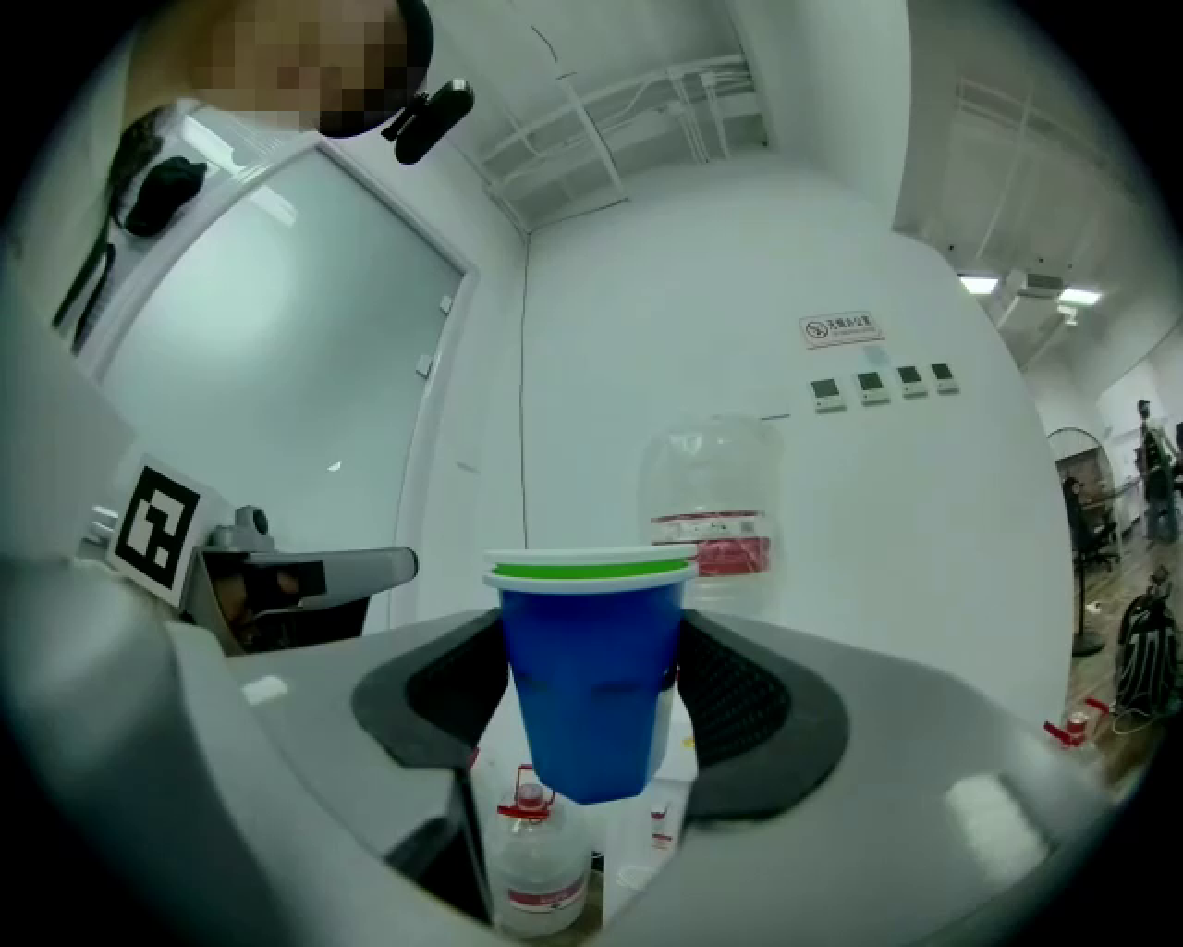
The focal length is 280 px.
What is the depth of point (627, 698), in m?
0.075
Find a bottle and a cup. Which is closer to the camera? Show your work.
Bottle: pixel (714, 498), depth ≈ 43.5 cm
Cup: pixel (592, 685), depth ≈ 7.3 cm
Depths: 7.3 < 43.5
Closer: cup
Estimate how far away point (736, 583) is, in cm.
39.1
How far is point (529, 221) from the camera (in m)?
1.558
